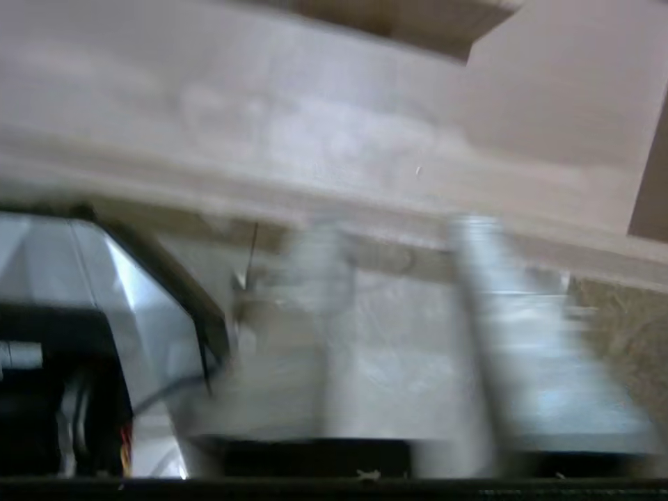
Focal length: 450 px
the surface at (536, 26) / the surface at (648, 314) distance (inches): 16.1
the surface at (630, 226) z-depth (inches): 19.0
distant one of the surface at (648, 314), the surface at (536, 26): surface at (648, 314)
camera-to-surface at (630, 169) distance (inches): 18.8
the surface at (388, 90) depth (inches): 17.8
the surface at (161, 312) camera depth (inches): 19.8
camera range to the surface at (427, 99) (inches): 18.2
